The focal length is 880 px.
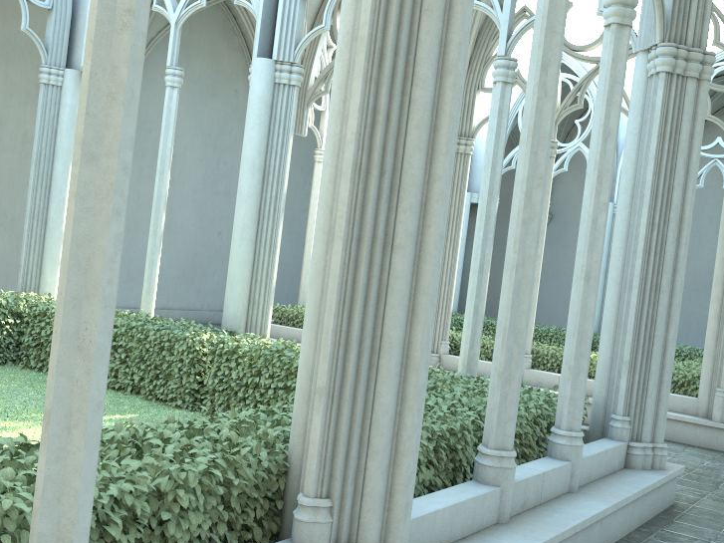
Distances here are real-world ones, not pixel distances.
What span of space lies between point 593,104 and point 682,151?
14.6 meters

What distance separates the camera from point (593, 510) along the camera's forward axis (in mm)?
6024

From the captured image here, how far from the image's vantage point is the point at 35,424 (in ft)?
25.7

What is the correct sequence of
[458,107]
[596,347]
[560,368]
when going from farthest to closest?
[596,347] > [560,368] > [458,107]

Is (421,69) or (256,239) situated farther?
(256,239)

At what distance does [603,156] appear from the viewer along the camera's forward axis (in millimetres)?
6520

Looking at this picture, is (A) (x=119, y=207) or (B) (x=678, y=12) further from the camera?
(B) (x=678, y=12)

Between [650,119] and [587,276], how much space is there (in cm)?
208

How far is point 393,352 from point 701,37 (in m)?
5.45

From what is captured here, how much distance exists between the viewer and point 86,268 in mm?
2657

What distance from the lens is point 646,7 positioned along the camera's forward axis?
7994mm

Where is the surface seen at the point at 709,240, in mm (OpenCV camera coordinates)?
(9497, -840, 24122)

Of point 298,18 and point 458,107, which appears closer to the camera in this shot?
point 458,107

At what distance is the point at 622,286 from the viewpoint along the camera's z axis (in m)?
7.93

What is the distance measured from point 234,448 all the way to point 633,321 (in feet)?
15.3

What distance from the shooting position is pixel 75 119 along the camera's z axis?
40.7 feet

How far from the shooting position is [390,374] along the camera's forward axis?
3900 millimetres

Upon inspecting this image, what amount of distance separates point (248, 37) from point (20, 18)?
6.22m

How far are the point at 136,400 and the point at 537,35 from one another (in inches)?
243

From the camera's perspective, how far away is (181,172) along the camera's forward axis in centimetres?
2041

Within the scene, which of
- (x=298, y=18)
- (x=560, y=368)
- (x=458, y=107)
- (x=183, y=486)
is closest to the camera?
(x=183, y=486)

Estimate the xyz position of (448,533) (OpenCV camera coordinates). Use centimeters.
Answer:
(48, 145, 485)

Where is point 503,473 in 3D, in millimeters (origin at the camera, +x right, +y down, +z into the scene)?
(870, 1245, 5416)
